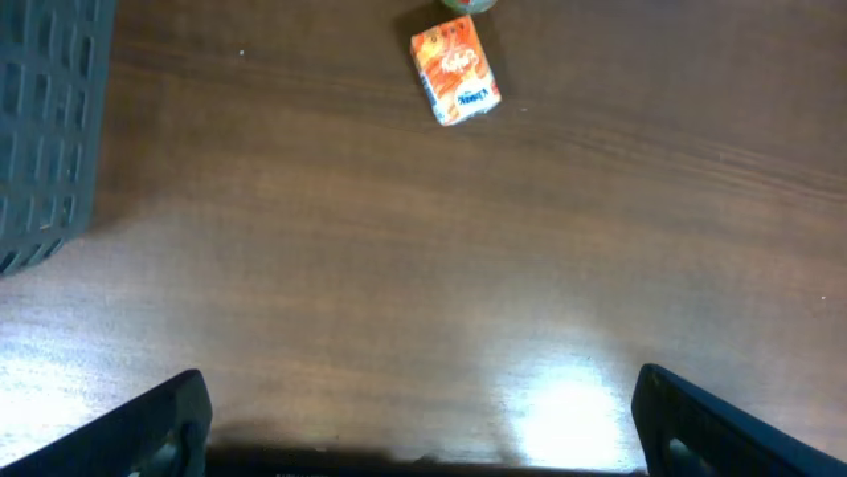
<question>left shift needed to align gripper with the orange packet at column 457, row 77? Answer yes or no.</question>
<answer>no</answer>
<question>In the camera on the hand, the orange packet at column 457, row 77 is how much up or down from the gripper center line? (in centimetres) Answer in a sentence.</question>
<answer>The TCP, moving up or down in the tool frame to center on the orange packet at column 457, row 77, needs to go 3.6 centimetres up.</answer>
<question>Robot self-check: advance 20 centimetres in gripper direction; still short of the orange packet at column 457, row 77? Answer yes or no.</question>
<answer>yes</answer>
